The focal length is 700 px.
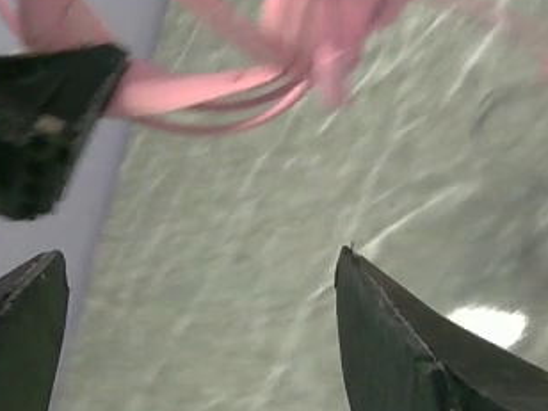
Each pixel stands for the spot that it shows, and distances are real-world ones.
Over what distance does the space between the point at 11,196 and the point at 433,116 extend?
34.8cm

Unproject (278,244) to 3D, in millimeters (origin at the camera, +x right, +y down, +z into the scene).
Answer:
(3, 34, 624)

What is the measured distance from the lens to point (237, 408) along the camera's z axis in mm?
598

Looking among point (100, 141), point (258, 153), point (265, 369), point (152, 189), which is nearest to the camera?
point (265, 369)

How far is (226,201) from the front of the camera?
692 millimetres

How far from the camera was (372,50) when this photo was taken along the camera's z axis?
0.622m

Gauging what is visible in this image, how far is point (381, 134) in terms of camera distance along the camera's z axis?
585mm

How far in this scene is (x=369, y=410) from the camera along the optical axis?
11.6 centimetres

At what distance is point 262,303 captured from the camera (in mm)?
616

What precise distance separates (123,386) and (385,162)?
1.165ft

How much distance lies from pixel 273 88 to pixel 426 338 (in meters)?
0.215

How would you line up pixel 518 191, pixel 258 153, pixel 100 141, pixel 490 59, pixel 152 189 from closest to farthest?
1. pixel 518 191
2. pixel 490 59
3. pixel 258 153
4. pixel 152 189
5. pixel 100 141

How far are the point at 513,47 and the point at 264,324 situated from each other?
0.298 meters

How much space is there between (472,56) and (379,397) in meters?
0.483

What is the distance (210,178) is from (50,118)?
41.2 centimetres

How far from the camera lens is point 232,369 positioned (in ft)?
2.017

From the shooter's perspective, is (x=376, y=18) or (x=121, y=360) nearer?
(x=376, y=18)

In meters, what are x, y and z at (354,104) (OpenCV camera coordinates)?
(0.070, -0.089, 0.616)

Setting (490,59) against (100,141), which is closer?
(490,59)

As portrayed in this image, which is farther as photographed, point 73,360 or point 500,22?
point 73,360

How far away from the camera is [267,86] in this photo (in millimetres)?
302

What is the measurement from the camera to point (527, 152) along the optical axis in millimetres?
493

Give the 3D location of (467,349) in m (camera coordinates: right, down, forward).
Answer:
(0.025, 0.019, 0.095)
